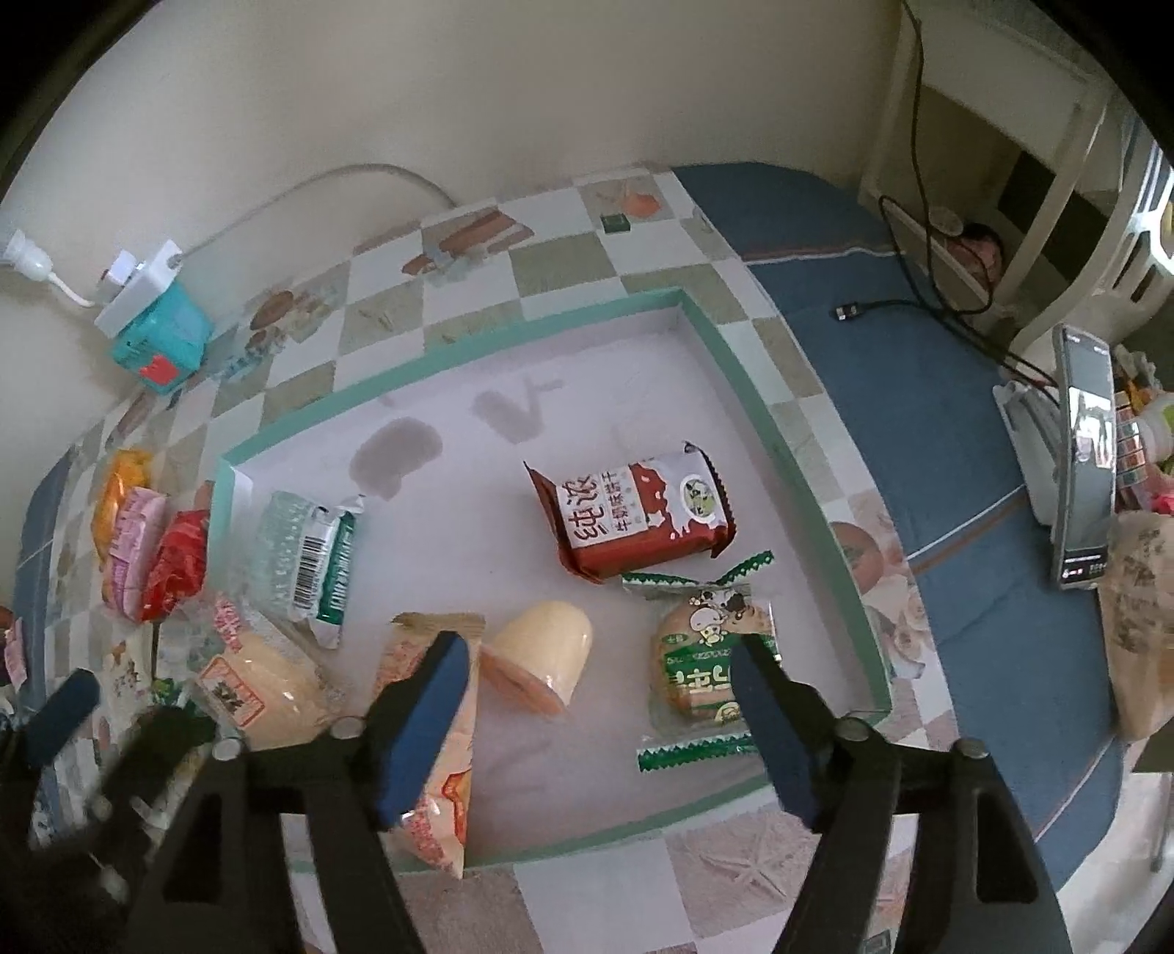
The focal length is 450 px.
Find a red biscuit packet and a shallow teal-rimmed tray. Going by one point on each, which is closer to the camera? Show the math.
Red biscuit packet: pixel (630, 514), depth ≈ 17.6 cm
Shallow teal-rimmed tray: pixel (736, 372), depth ≈ 20.2 cm
Depths: 17.6 < 20.2
Answer: red biscuit packet
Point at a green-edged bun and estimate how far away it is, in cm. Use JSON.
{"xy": [704, 652], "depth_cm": 15.9}
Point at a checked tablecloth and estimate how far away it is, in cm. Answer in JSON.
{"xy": [557, 271], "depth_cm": 27.3}
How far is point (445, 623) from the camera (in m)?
0.16
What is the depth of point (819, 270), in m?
0.27
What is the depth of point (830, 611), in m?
0.17
